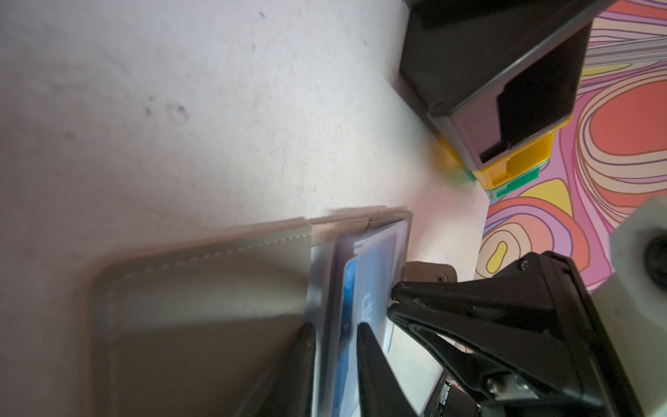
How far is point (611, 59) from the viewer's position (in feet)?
1.898

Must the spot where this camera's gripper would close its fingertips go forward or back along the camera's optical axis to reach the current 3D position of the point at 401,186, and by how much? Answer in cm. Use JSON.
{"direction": "forward", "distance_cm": 5.0}

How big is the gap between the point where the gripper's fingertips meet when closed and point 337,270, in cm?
2.6

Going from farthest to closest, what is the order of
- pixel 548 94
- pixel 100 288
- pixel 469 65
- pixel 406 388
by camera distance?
pixel 406 388, pixel 548 94, pixel 469 65, pixel 100 288

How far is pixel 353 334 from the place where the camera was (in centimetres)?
10.2

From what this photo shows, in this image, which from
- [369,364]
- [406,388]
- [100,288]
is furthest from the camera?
[406,388]

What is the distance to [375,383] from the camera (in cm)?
6.5

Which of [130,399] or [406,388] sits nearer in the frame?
[130,399]

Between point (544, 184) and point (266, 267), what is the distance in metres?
0.830

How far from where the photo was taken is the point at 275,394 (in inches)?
2.44

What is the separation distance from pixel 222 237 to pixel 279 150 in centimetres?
2.8

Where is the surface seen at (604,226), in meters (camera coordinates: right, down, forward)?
(0.661, 0.048, 0.573)

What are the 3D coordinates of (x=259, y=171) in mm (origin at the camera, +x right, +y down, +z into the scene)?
(-21, -9, 66)

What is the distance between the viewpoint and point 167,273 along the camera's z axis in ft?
0.176

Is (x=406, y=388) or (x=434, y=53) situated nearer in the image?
(x=434, y=53)

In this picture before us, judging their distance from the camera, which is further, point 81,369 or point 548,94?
point 548,94

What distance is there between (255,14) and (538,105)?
7.68 inches

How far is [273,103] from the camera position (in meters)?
0.064

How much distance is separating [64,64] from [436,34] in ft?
0.400

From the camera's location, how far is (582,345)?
0.110 m

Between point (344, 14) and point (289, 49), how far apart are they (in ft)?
0.094

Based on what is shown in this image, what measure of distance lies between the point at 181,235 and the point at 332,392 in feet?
0.287

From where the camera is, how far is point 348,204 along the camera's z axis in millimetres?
103

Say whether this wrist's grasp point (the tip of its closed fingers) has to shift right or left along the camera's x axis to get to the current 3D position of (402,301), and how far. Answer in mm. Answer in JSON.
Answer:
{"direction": "right", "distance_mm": 42}

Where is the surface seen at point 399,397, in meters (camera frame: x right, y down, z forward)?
(0.017, 0.047, 0.061)

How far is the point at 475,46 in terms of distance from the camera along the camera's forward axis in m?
0.094

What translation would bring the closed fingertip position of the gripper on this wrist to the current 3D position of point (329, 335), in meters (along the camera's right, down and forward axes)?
(-0.002, 0.000, 0.004)
